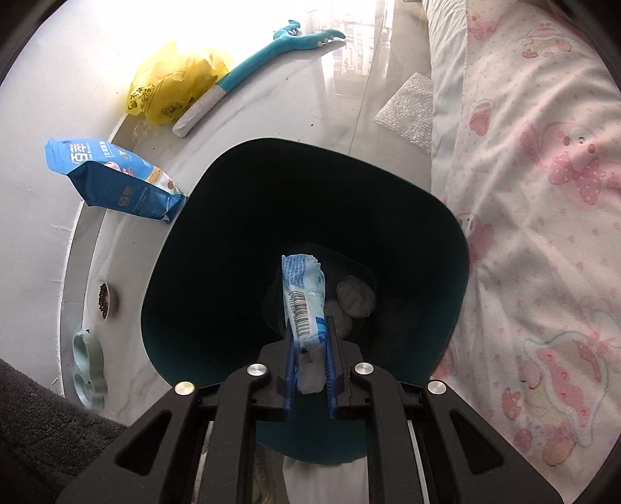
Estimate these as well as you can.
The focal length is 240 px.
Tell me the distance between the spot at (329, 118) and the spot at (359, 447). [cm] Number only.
59.6

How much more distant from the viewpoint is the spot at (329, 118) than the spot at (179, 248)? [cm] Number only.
31.0

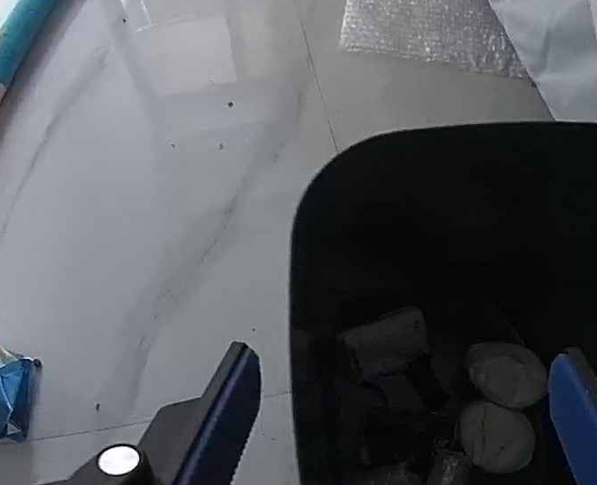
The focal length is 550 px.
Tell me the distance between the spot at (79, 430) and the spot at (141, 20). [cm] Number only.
49.0

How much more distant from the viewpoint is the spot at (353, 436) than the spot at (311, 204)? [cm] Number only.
20.5

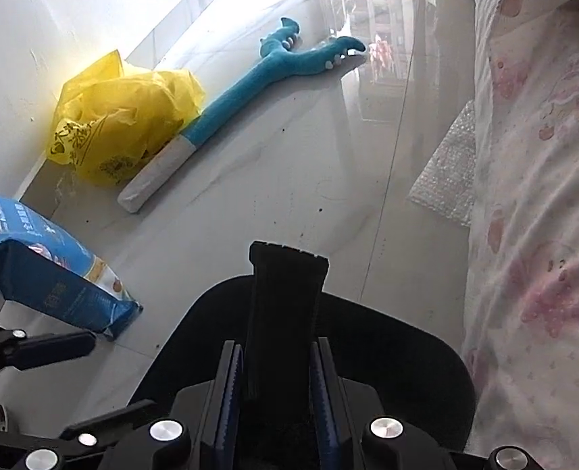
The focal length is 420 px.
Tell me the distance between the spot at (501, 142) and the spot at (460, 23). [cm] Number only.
85.1

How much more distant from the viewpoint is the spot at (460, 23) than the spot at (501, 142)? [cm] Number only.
64.0

